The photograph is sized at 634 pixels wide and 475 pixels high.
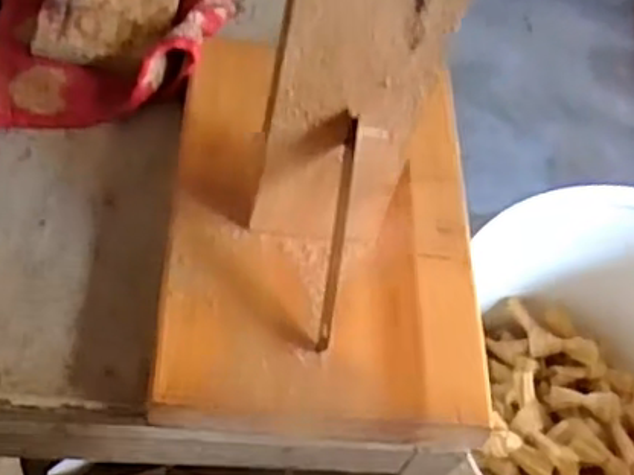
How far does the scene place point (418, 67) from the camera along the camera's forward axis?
319 mm

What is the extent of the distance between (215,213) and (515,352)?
0.399 meters

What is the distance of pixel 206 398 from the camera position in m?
0.353

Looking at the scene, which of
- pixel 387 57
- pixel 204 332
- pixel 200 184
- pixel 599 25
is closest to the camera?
pixel 387 57

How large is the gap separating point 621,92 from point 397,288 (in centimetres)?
95.3

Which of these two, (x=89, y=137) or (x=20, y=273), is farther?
(x=89, y=137)

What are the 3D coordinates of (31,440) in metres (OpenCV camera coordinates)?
(-0.130, 0.093, 0.395)

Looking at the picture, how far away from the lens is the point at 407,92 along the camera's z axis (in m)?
0.327

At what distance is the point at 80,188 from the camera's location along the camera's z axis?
0.431 meters

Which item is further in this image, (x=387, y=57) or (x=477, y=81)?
(x=477, y=81)

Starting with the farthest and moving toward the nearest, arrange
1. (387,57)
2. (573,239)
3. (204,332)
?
(573,239) → (204,332) → (387,57)

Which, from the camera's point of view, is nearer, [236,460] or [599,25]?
[236,460]

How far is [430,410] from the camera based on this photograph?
1.211ft

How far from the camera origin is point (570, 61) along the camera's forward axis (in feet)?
4.123

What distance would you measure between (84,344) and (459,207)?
18.6 cm

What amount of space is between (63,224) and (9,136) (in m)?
0.065

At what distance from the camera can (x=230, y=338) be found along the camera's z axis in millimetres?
368

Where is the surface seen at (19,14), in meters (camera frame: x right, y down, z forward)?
(-0.175, -0.131, 0.500)

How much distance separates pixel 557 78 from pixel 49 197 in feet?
3.102

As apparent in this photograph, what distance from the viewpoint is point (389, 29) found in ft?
0.997

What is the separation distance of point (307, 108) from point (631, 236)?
415 mm

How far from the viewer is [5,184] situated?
0.425m

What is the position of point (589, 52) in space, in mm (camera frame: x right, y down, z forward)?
(382, -262, 1273)
